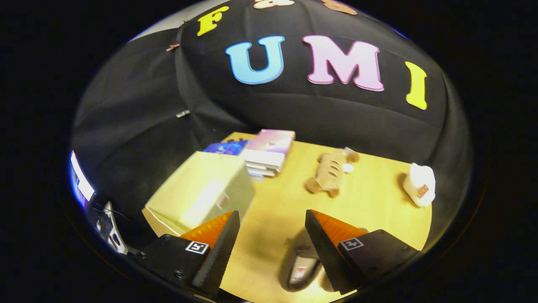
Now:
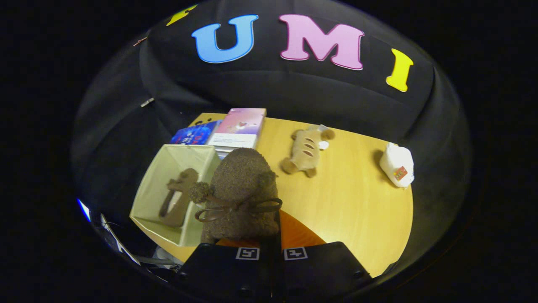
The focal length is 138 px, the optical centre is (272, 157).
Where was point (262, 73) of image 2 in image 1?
[292, 97]
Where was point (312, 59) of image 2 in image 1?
[336, 83]
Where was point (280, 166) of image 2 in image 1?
[304, 185]
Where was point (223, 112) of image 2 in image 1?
[254, 133]
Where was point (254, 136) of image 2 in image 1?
[282, 155]
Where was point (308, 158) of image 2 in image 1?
[332, 178]
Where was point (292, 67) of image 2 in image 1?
[319, 90]
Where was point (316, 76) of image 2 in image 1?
[341, 99]
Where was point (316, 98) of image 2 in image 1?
[342, 122]
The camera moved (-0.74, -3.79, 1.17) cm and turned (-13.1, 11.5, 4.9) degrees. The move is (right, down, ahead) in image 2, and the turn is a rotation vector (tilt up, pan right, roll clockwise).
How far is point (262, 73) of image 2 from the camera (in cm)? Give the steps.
In image 1: (292, 97)
Lens distortion: too large to triangulate
Depth ~ 51.5 cm
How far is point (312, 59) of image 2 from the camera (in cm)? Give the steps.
In image 1: (336, 83)
Lens distortion: too large to triangulate
Depth ~ 41.1 cm
